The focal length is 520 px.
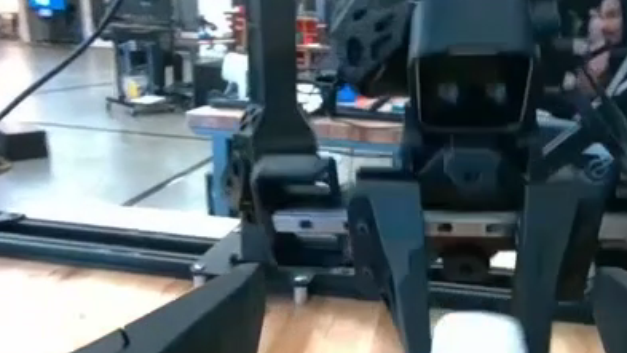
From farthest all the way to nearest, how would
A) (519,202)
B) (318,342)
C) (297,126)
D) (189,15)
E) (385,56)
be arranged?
(189,15) > (297,126) > (318,342) > (385,56) > (519,202)

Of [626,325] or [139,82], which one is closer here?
[626,325]

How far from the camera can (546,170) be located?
0.20 m

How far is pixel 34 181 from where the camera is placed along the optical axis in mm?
3341

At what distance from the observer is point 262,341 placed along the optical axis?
460 mm

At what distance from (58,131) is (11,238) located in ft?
14.02

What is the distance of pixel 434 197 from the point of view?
212 millimetres

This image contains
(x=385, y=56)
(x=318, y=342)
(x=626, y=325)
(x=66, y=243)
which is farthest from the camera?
(x=66, y=243)

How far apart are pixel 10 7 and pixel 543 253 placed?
18.302 feet

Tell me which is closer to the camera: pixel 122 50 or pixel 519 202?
pixel 519 202

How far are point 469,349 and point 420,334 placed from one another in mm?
24

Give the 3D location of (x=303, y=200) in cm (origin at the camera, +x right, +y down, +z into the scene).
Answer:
(-0.3, 1.1, 22.8)

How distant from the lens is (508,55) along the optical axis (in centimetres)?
18.2

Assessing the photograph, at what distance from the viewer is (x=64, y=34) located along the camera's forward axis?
5.00 m

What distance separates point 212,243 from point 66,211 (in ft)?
0.76

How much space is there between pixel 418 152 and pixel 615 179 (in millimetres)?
79

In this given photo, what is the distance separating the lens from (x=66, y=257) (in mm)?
606

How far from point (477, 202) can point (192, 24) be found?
4.76 m

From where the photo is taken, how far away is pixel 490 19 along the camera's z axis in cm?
18.7

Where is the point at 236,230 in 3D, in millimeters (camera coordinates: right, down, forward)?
(-91, 68, 652)

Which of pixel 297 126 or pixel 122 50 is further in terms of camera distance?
pixel 122 50

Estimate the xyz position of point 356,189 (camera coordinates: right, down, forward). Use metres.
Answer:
(0.017, 0.005, 0.197)

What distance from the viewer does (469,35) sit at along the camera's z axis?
185 millimetres
